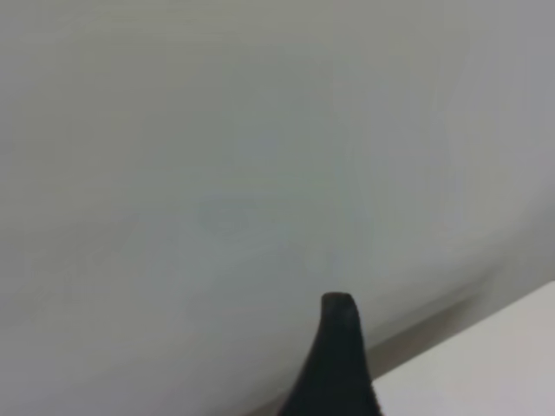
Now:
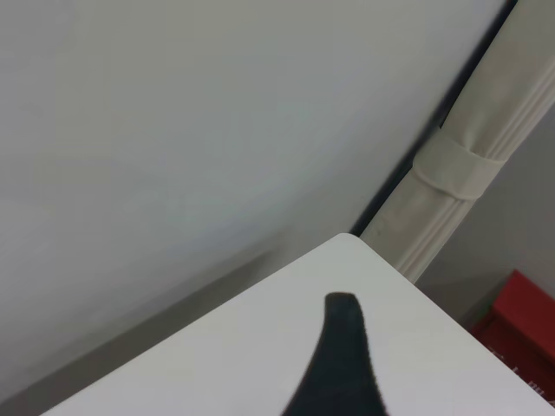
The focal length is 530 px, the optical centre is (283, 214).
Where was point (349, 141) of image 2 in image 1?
out of view
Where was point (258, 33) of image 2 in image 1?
[478, 76]
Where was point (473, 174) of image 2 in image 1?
out of view
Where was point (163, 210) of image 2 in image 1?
[375, 248]
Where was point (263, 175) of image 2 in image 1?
[472, 213]
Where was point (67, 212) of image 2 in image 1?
[297, 251]
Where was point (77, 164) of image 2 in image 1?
[310, 208]
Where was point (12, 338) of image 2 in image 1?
[246, 360]
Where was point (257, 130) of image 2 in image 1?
[470, 168]
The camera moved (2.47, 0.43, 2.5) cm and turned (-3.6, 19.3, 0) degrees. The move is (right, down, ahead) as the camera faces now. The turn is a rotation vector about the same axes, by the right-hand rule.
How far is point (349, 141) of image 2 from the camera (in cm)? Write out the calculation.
Match in image 1: out of view, so can't triangulate
Depth by eye ≈ 71.8 cm
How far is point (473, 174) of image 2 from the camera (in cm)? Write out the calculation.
Match in image 1: out of view, so can't triangulate
Depth by eye ≈ 98.9 cm
